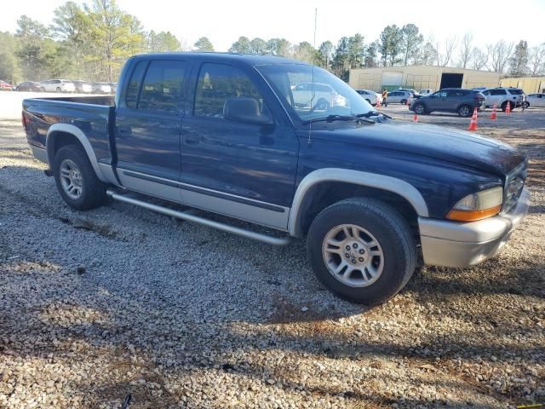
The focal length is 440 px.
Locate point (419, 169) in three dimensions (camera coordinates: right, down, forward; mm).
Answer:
(1051, -247, 3123)

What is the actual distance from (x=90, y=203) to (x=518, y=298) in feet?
15.7

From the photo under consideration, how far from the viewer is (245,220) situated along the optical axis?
162 inches

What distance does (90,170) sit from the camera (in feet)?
17.5

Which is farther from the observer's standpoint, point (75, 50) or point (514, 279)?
point (75, 50)

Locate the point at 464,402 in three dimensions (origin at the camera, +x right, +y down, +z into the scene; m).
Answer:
(1.09, 1.12, 2.48)

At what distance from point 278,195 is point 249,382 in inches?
64.0

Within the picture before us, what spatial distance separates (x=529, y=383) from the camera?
2650mm

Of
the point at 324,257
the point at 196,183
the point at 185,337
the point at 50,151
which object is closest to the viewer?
the point at 185,337

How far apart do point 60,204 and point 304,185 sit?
12.8 ft

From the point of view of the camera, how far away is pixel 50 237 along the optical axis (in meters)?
4.70

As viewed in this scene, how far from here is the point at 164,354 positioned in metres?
2.83

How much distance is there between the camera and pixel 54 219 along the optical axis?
5.29 metres

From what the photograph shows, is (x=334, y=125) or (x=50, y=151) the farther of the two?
(x=50, y=151)

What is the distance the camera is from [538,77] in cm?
6619

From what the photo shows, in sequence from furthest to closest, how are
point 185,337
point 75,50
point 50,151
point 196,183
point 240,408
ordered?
point 75,50 > point 50,151 > point 196,183 > point 185,337 > point 240,408

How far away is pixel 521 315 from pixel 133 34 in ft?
244

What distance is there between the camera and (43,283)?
12.0 feet

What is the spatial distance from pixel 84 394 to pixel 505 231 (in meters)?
3.01

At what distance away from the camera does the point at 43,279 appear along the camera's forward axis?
374 cm

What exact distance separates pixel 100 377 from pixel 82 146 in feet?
11.9

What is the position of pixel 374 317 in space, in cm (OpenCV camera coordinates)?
(79, 87, 337)

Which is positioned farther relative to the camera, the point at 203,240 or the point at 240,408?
the point at 203,240
